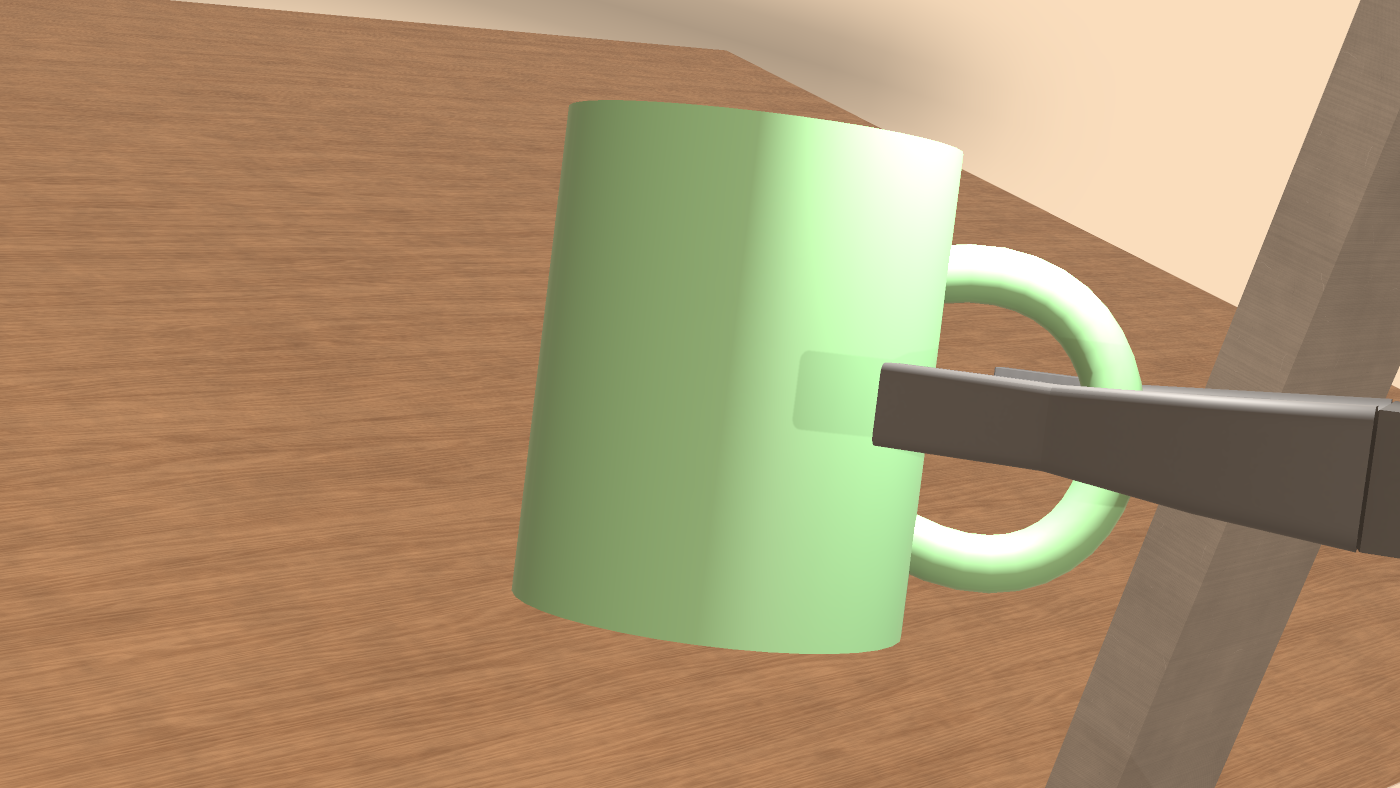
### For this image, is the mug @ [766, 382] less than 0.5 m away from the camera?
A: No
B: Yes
B

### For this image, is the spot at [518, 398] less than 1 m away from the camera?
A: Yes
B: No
B

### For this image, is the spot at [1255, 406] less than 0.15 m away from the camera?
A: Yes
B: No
B

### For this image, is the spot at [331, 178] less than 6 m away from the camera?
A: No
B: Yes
B

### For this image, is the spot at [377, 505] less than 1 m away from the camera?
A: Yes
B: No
B

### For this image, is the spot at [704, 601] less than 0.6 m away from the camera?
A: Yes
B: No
A

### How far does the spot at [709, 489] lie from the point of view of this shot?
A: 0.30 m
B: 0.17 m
A

